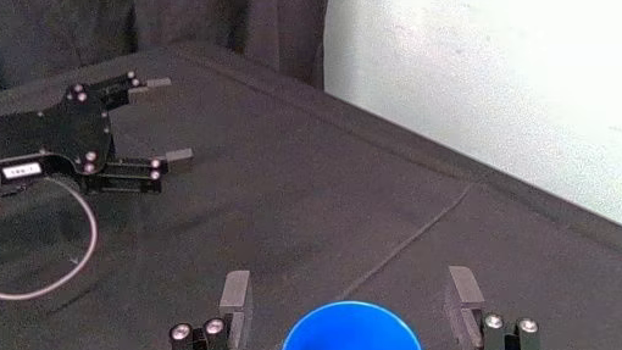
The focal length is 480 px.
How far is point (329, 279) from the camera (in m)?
0.371
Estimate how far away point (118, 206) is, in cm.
45.6
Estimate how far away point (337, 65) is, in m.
1.034
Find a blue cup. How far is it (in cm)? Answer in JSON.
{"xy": [346, 340], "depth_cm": 24.3}
